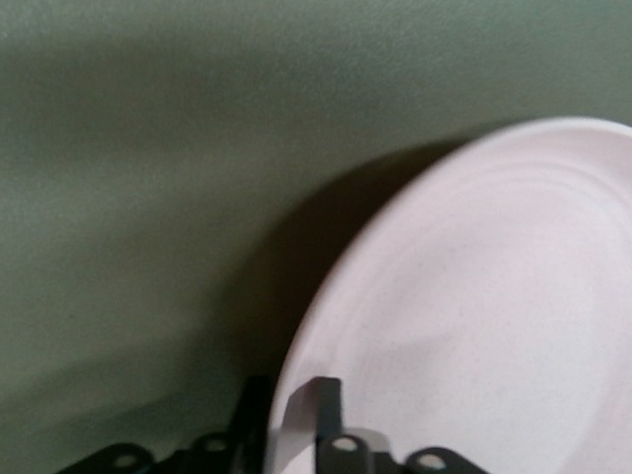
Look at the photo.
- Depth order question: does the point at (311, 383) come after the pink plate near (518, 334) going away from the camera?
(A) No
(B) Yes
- A
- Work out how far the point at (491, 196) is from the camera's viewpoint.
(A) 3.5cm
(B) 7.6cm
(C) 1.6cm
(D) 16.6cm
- D
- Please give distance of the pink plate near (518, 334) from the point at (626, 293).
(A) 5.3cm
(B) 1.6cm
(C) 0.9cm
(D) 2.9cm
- A
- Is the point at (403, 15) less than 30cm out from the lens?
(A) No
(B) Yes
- B
